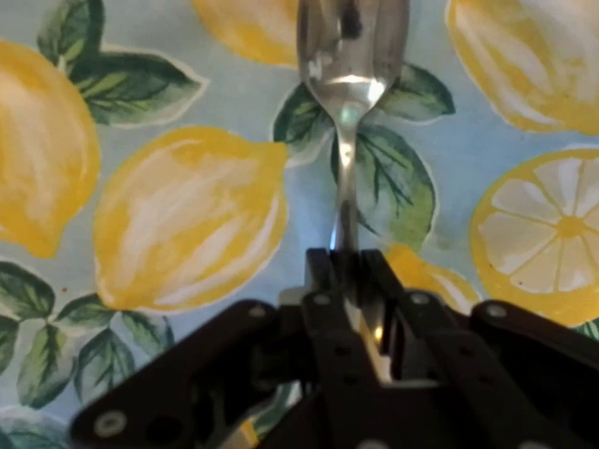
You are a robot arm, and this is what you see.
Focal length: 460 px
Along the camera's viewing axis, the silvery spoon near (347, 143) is 0.171m out.
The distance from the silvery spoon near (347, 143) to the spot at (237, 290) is 0.072m.
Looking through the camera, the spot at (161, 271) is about 0.179m away.
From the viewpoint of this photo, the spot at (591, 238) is 0.196m away.
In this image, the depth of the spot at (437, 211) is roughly 0.188m.
